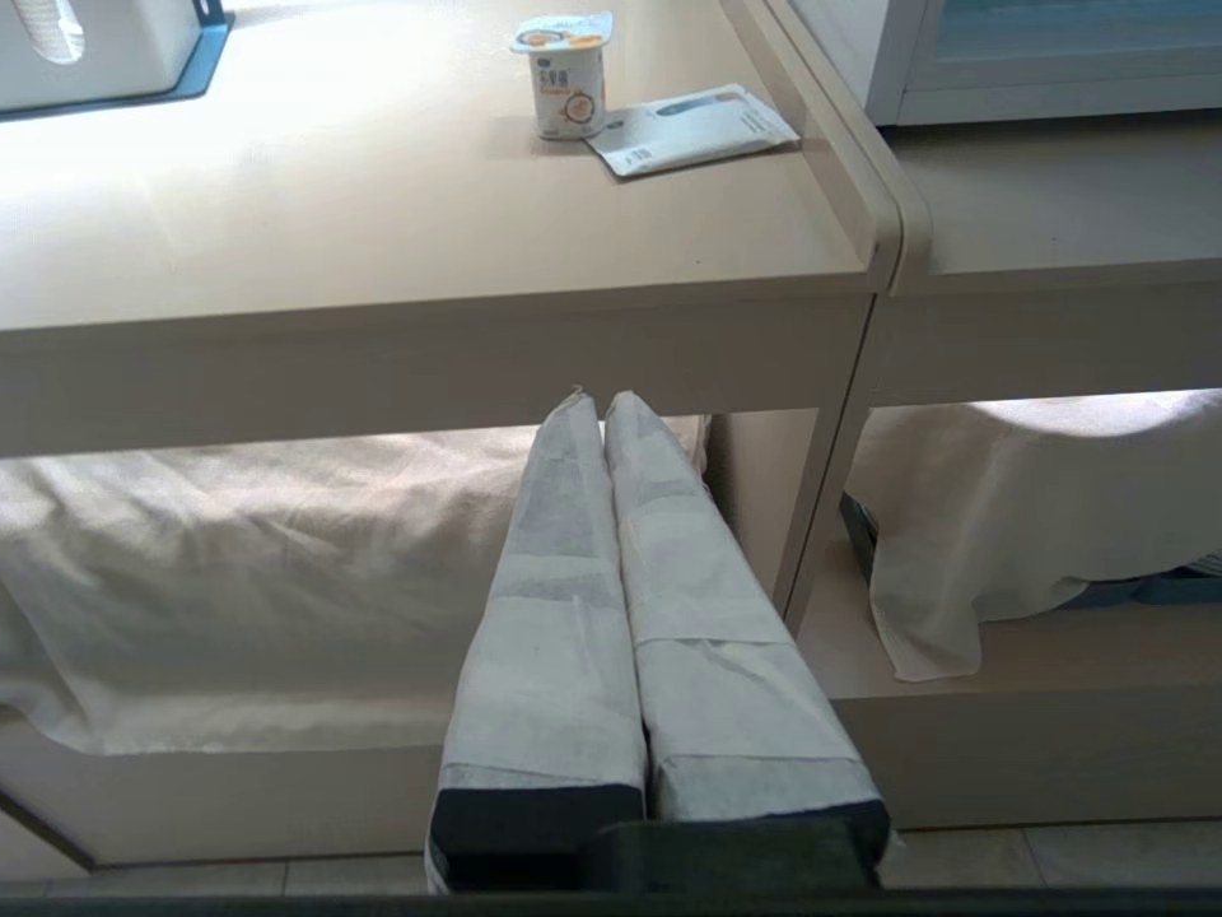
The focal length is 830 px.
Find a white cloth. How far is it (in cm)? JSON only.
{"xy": [1041, 494], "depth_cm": 71.9}
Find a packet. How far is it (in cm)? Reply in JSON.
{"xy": [662, 135], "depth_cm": 53.2}
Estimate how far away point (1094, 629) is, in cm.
82.1
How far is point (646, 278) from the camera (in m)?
0.437
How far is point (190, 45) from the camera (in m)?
0.688
